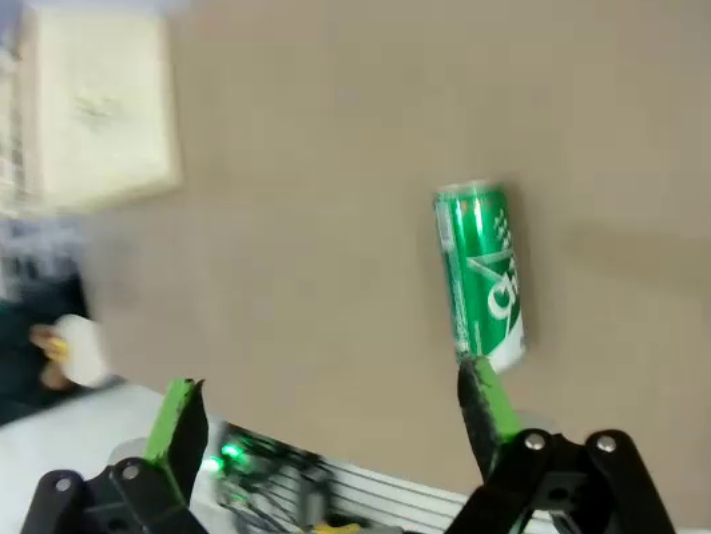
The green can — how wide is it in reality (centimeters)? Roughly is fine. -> About 5 cm.
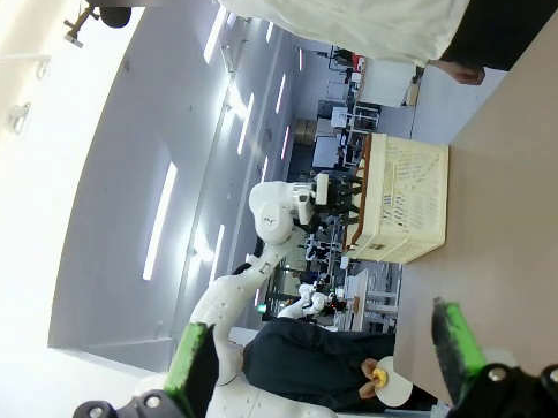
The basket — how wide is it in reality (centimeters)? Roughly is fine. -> About 20 cm.
